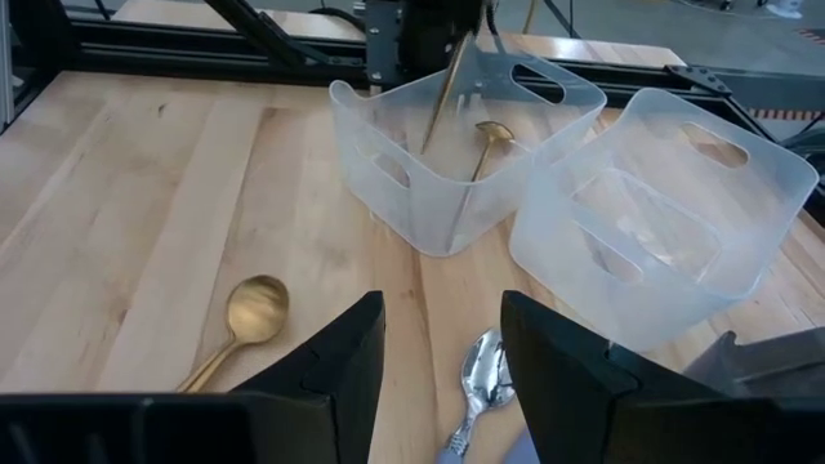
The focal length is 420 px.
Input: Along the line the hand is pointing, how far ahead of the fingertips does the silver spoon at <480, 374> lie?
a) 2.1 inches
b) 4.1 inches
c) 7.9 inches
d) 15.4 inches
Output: b
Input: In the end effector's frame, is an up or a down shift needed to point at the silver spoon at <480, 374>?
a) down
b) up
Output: a
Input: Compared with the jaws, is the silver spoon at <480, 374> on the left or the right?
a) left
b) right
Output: b
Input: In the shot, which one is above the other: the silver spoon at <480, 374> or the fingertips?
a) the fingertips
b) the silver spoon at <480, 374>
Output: a
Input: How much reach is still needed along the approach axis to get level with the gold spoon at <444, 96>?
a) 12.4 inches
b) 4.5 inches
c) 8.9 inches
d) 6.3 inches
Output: a
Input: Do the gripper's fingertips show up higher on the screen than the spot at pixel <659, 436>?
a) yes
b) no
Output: a
